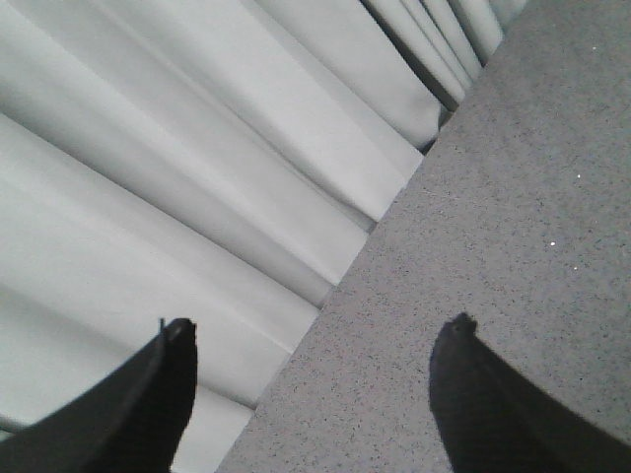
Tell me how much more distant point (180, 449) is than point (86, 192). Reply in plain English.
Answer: Point (180, 449) is farther by 12.5 cm.
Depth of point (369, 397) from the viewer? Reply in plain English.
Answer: The camera is 55.6 cm from point (369, 397).
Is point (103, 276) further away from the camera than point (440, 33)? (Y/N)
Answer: N
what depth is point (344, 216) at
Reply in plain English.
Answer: Approximately 69.2 cm.
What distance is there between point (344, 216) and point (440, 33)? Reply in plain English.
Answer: ~32.0 cm
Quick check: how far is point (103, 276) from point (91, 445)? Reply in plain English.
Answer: About 50.4 cm apart.
